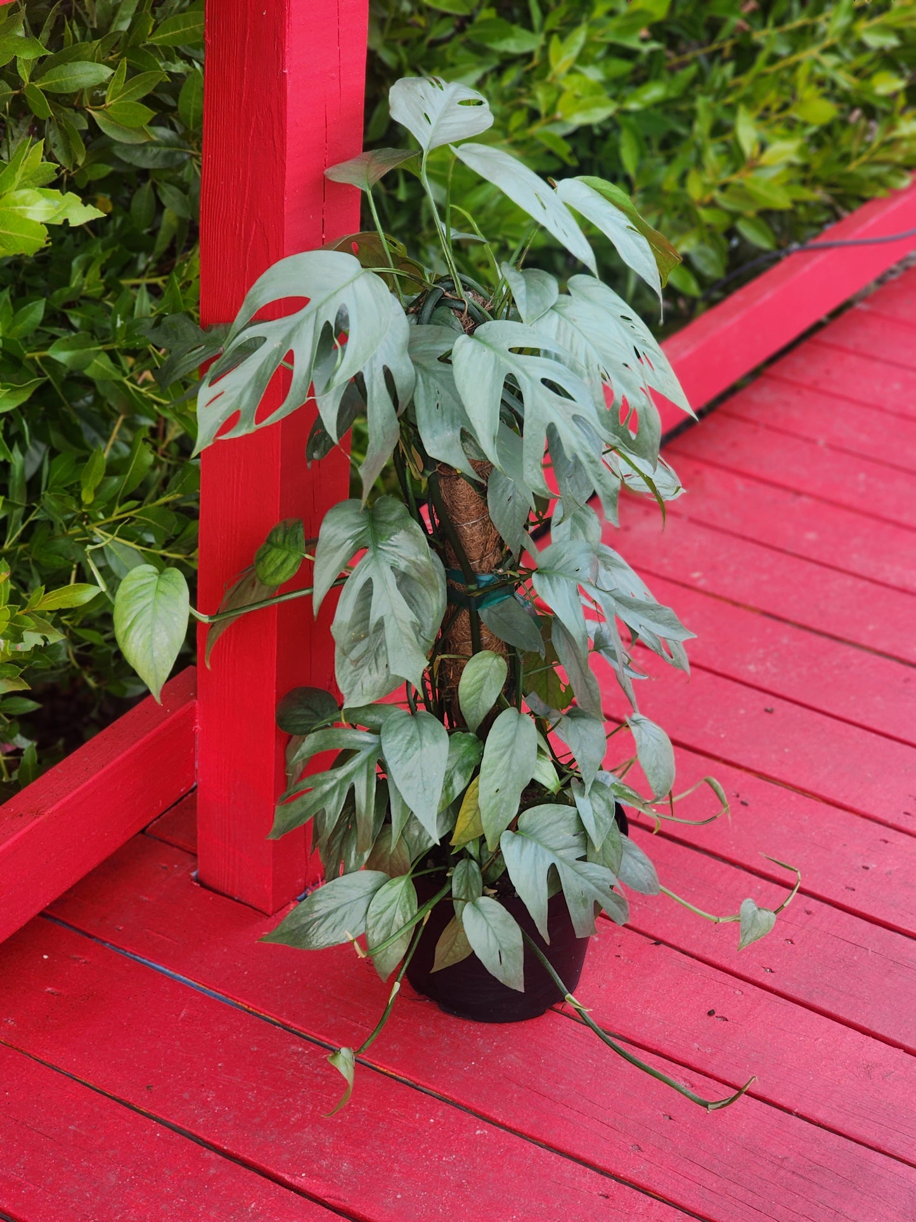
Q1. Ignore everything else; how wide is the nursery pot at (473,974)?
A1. 0.18 m

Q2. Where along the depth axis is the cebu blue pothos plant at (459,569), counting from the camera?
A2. 1.75 m

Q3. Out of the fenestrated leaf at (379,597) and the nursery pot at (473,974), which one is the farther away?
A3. the nursery pot

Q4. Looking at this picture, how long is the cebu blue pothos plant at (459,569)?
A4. 0.80 m

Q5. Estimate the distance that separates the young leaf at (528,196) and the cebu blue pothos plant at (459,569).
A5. 0.37 m

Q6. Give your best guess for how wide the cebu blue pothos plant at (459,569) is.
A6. 0.45 m

